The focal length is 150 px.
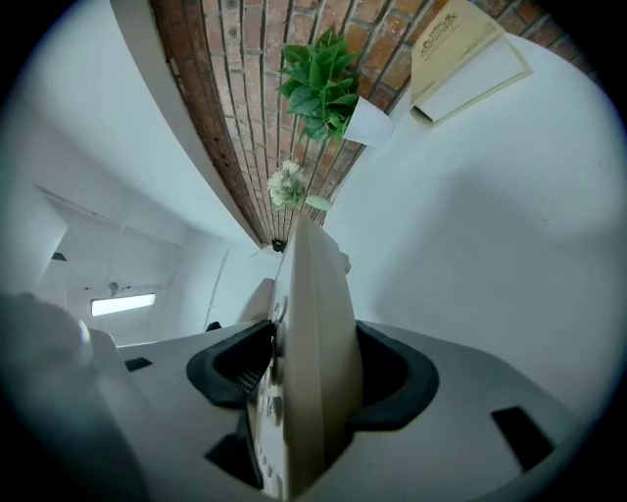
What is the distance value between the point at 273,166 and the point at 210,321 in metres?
3.28

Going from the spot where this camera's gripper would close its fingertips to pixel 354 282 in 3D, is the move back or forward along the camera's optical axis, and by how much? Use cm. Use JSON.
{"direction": "forward", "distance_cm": 15.4}

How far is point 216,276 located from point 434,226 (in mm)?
3358

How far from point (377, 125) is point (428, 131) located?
14.2 centimetres

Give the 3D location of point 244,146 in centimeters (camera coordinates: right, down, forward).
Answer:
(-30.4, -45.8, 55.3)

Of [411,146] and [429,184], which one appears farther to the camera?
[411,146]

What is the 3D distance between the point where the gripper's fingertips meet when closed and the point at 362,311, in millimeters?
135

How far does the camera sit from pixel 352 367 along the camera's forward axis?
71 millimetres

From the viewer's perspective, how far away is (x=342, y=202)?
1.705 feet

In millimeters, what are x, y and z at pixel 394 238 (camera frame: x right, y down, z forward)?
(112, -13, 187)

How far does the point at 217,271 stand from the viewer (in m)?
2.71

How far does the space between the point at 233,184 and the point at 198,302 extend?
2.87 m

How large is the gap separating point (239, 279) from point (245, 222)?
172.2 cm

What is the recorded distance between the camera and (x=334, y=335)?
8.0 cm

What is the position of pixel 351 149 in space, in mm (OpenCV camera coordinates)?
(137, -348, 454)

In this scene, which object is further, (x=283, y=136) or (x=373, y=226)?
(x=283, y=136)

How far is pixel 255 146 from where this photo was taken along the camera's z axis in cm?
54.3

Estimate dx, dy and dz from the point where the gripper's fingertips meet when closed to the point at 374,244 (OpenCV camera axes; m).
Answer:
(0.110, -0.059, 0.126)

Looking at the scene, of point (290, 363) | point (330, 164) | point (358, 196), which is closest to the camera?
point (290, 363)

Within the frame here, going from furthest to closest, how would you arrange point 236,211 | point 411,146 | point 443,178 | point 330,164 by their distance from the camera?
point 236,211 > point 330,164 > point 411,146 > point 443,178

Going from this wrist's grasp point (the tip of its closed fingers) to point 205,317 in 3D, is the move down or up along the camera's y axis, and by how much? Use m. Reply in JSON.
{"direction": "down", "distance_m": 1.365}

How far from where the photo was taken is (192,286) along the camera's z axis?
2.52 m

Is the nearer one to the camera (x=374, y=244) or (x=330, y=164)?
(x=374, y=244)

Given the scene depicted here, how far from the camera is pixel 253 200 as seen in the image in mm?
1092

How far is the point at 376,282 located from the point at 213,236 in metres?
3.40

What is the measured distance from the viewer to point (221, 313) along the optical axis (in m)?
2.61

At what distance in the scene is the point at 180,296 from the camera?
7.912 feet
